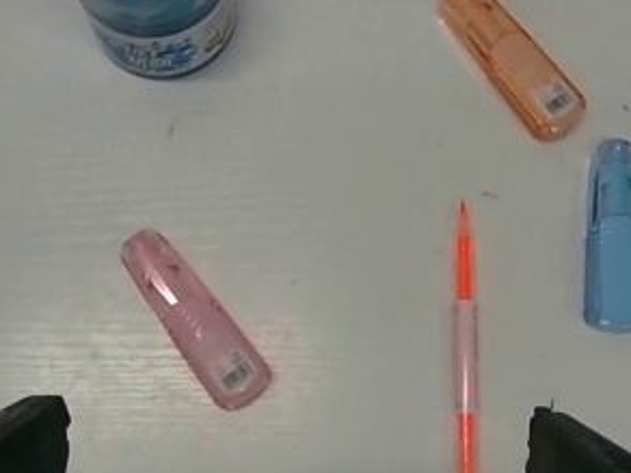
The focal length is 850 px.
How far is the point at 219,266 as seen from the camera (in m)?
0.368

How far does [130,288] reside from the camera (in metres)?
0.364

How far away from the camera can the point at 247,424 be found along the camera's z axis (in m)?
0.353

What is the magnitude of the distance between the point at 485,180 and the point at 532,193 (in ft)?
0.072

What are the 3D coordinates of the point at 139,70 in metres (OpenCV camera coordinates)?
(-0.077, -0.072, 0.379)

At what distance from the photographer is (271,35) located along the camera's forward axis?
1.295 ft

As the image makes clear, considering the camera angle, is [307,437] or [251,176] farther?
[251,176]

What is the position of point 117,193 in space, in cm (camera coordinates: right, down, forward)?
(-8.6, -1.8, 37.4)

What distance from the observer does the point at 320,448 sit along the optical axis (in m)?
0.351

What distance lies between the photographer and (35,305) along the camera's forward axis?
1.186 ft

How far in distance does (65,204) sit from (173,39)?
0.085 m

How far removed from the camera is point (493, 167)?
0.383 metres

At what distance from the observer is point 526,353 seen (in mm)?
364

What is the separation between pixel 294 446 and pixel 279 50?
176mm

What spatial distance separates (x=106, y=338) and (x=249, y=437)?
7.4cm

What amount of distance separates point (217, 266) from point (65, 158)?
0.082m

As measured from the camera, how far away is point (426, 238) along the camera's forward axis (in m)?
0.374

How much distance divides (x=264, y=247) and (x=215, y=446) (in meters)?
0.088

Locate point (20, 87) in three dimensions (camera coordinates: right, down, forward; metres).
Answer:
(-0.130, -0.065, 0.384)

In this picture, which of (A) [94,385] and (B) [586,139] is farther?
(B) [586,139]

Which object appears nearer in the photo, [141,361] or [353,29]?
[141,361]
